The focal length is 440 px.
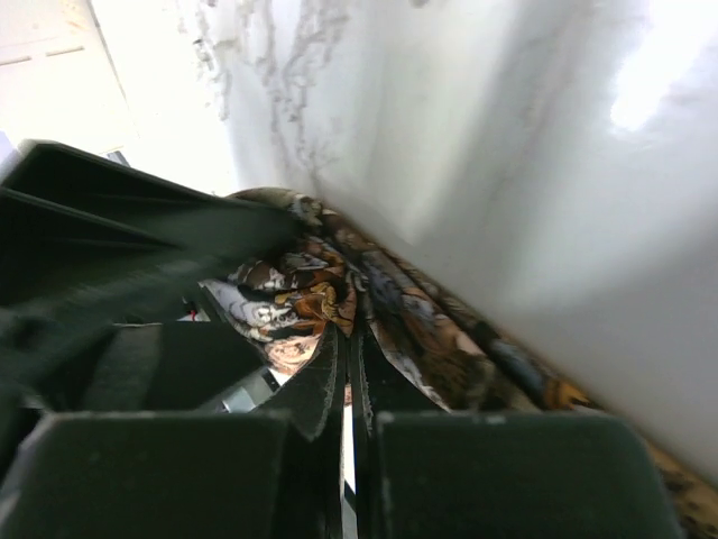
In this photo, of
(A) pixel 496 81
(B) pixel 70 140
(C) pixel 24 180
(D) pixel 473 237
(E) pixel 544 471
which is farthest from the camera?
(B) pixel 70 140

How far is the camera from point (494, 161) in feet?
0.27

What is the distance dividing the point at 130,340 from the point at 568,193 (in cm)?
17.8

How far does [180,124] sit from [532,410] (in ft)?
0.80

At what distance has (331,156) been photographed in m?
0.13

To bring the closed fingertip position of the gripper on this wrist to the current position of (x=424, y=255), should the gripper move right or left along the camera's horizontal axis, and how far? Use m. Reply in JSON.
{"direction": "right", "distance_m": 0.020}

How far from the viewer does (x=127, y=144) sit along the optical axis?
38.5 cm

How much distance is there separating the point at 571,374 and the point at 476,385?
0.067ft

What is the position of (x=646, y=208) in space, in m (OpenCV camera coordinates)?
(0.043, -0.009, 0.064)

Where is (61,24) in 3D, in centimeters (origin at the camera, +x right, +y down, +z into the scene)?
(-21.2, -17.7, 31.2)

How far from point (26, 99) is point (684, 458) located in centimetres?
42.0

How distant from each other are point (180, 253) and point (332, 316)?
0.157ft

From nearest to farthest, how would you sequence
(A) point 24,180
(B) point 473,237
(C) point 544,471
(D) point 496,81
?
(C) point 544,471 → (D) point 496,81 → (B) point 473,237 → (A) point 24,180

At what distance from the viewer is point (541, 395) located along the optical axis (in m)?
0.09

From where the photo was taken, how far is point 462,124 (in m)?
0.09

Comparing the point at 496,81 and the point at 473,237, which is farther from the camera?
the point at 473,237

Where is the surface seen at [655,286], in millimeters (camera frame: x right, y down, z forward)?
(47, 3, 68)

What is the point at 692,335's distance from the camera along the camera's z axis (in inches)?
2.62

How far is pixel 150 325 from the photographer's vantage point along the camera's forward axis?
19.3cm

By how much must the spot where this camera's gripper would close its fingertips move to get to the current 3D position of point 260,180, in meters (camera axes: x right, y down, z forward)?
(-0.039, -0.059, 0.039)

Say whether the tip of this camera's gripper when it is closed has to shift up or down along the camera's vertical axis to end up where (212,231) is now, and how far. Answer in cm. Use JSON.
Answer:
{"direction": "up", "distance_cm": 3.3}

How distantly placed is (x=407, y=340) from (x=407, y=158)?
0.05 metres

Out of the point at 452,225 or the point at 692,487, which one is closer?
the point at 692,487

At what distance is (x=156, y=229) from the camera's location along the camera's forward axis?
13.1 centimetres

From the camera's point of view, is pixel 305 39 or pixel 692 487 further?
pixel 305 39

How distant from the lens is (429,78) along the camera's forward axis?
87 mm

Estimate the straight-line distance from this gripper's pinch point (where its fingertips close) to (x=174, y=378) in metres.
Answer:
0.08
